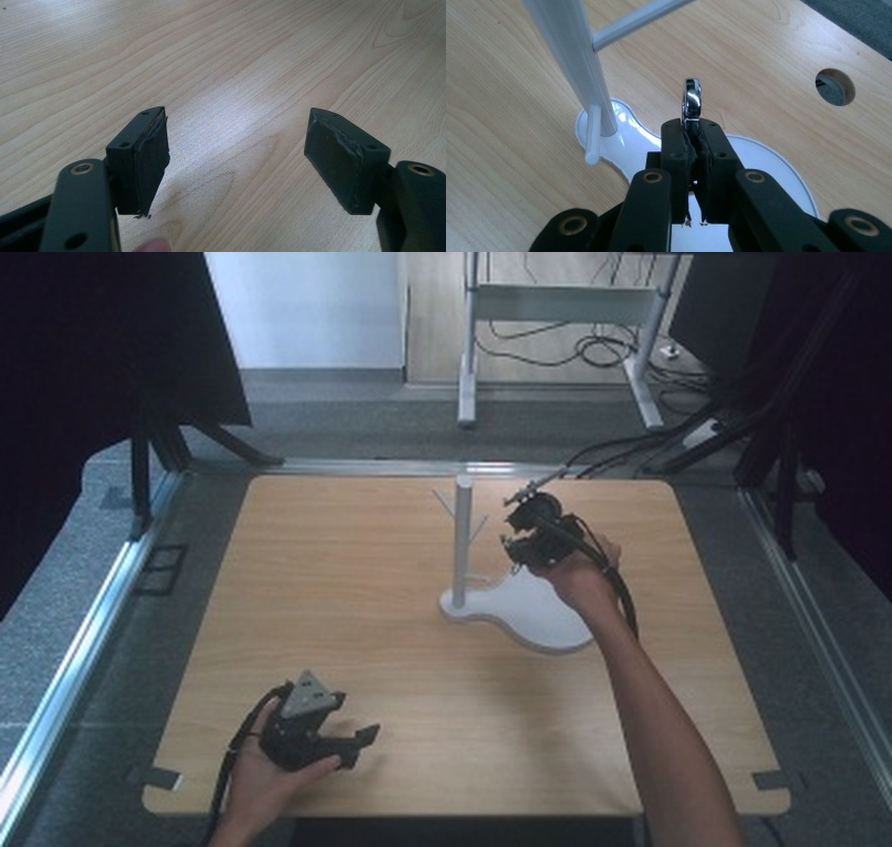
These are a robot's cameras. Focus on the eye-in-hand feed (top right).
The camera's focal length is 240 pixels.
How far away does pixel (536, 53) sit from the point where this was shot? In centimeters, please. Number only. 26
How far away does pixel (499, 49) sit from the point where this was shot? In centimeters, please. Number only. 25
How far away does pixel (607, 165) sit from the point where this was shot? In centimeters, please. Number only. 23
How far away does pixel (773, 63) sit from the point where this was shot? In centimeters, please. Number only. 28
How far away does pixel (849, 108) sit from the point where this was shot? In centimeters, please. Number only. 28
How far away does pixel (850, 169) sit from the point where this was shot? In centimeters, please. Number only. 25
